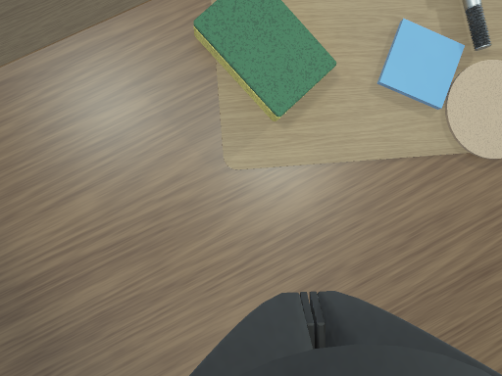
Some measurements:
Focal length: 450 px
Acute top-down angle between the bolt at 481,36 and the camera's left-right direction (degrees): 76
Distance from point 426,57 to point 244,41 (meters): 0.178
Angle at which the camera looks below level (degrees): 84
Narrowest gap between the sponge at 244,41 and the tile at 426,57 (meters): 0.050
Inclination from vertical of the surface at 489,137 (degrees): 90
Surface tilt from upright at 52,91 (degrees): 90
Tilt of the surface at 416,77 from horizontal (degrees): 0
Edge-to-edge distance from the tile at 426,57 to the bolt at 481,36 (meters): 0.007
